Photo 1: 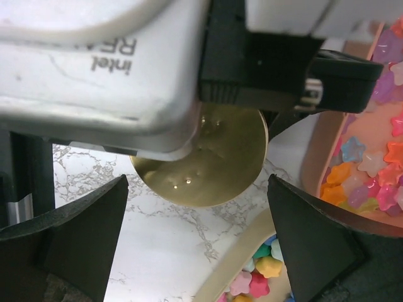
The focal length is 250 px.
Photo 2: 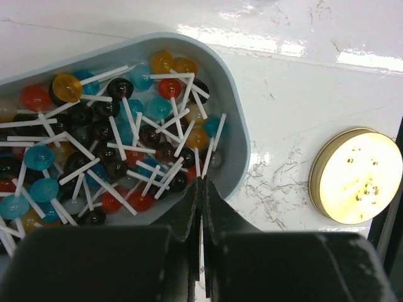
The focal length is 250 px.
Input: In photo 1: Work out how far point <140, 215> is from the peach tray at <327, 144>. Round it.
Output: Roughly 7 inches
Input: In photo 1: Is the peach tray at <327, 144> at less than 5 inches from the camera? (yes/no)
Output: No
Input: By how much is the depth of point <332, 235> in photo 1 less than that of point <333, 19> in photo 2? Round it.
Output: 4 inches
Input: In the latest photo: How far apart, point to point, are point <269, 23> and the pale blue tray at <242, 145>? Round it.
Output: Roughly 3 inches
